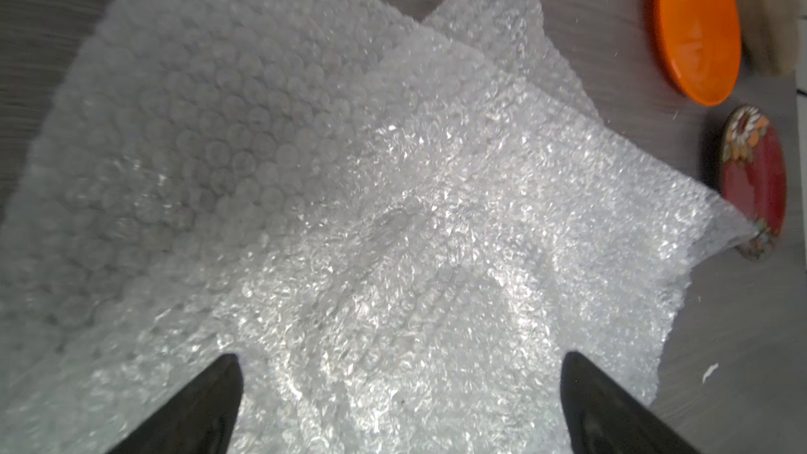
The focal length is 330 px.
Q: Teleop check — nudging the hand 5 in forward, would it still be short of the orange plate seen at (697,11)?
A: Yes
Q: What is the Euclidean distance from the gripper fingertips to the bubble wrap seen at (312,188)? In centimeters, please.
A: 9.4
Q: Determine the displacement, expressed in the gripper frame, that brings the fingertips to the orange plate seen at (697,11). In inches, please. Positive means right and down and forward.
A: 12.2, -3.6, 12.1
